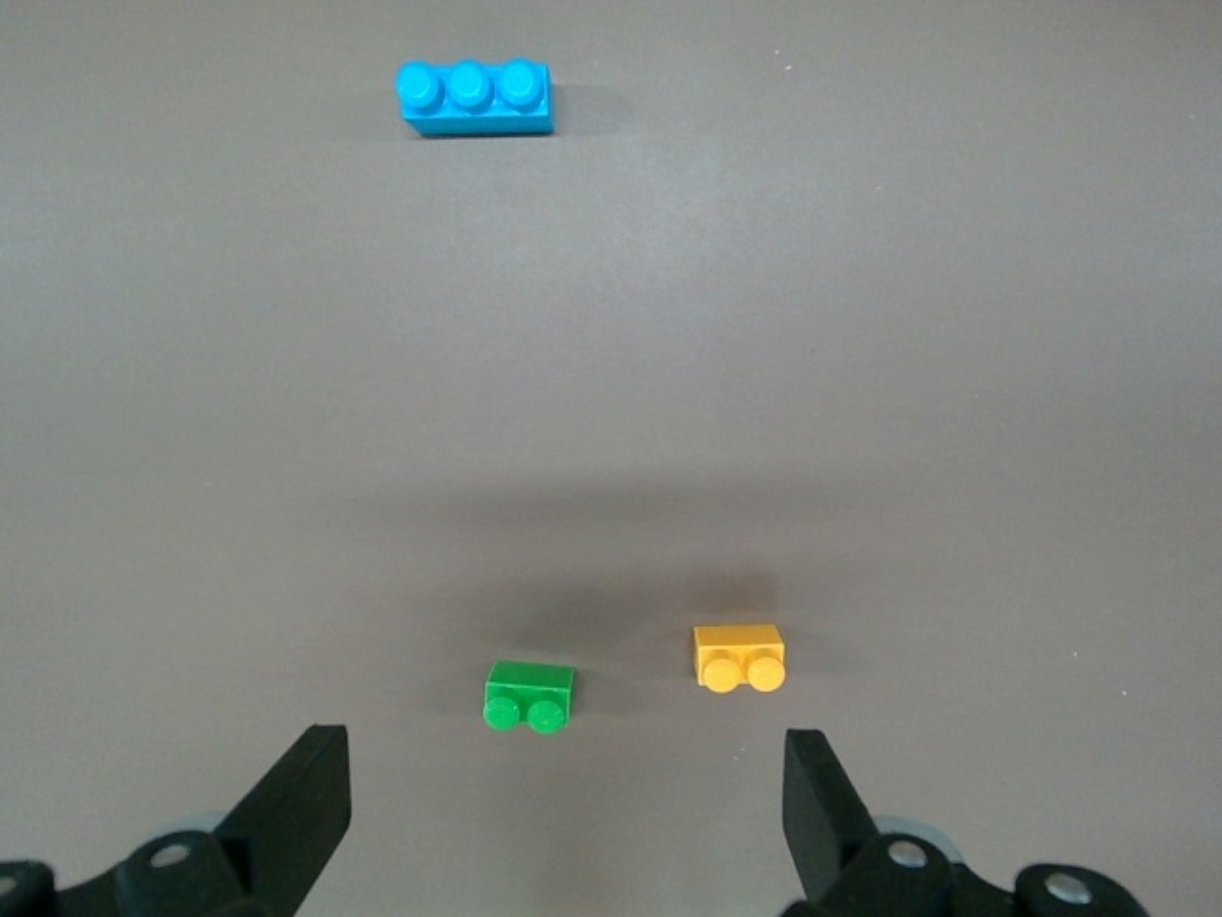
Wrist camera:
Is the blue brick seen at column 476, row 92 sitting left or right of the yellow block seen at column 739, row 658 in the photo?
left
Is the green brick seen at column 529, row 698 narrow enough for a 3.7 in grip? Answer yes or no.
yes
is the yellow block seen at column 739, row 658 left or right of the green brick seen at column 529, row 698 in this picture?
right
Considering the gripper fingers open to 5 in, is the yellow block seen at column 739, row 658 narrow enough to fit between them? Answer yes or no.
yes
